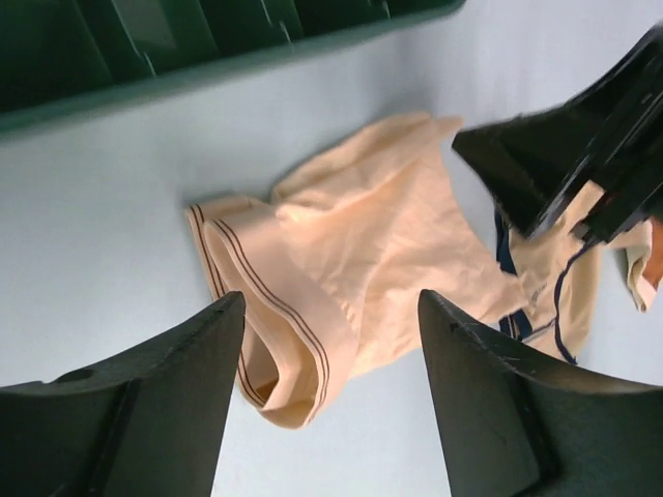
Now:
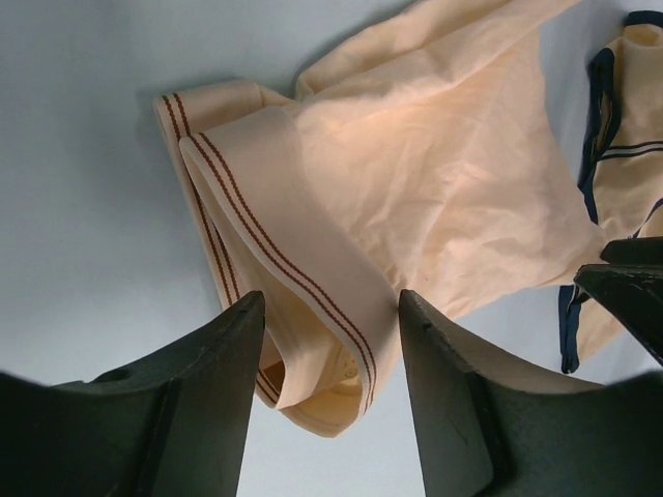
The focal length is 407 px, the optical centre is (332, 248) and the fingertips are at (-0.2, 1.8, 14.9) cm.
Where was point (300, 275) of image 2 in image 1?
[288, 308]
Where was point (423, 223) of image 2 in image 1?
[365, 276]
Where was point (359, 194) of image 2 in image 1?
[322, 259]
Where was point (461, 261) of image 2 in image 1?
[400, 305]
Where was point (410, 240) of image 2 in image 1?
[357, 287]
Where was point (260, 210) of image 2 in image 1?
[258, 266]
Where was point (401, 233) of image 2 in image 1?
[351, 283]
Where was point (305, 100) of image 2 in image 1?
[277, 203]
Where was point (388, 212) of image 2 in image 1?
[342, 270]
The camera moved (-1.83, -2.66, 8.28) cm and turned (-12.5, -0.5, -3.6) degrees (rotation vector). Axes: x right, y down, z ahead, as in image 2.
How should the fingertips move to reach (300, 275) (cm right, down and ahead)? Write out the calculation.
In image 1: (288, 308)
Lens distortion: small
Corrected for the turn = (288, 308) rotated by (12.5, 0.5, 3.6) degrees = (291, 216)
Shift in y = 216 - 275 = -59 px
Pixels from centre = 216 - 248 = -32 px
Depth = (focal length × move down - pixels from centre × move ahead) / shift = (407 × (-2.66) - (-32) × 8.28) / (-59) = (-1082.62 - (-264.96)) / (-59) = -817.66 / (-59) = 13.9 cm
Right of the camera = (x - centre x) × depth / focal length = (300 - 332) × 13.9 / 407 = -1.1 cm
Down from the camera = (y - centre y) × depth / focal length = (275 - 248) × 13.9 / 407 = 0.9 cm
Offset = (right, down, depth) - fingertips = (-1.1, 0.9, 13.9) - (-0.2, 1.8, 14.9) = (-0.9, -0.9, -1.0) cm
Is that point where the fingertips would close? maybe
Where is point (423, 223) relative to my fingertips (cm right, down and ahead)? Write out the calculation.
In image 1: (365, 276)
Lens distortion: small
Corrected for the turn = (365, 276) rotated by (12.5, 0.5, 3.6) degrees = (370, 189)
Shift in x = 370 - 423 = -53 px
Pixels from centre = 370 - 332 = 38 px
Depth = (focal length × move right - pixels from centre × move ahead) / shift = (407 × (-1.83) - 38 × 8.28) / (-53) = (-744.81 - 314.64) / (-53) = -1059.45 / (-53) = 20.0 cm
Right of the camera = (x - centre x) × depth / focal length = (423 - 332) × 20.0 / 407 = 4.5 cm
Down from the camera = (y - centre y) × depth / focal length = (223 - 248) × 20.0 / 407 = -1.2 cm
Offset = (right, down, depth) - fingertips = (4.5, -1.2, 20.0) - (-0.2, 1.8, 14.9) = (4.7, -3.0, 5.1) cm
Is that point where the fingertips would close? no
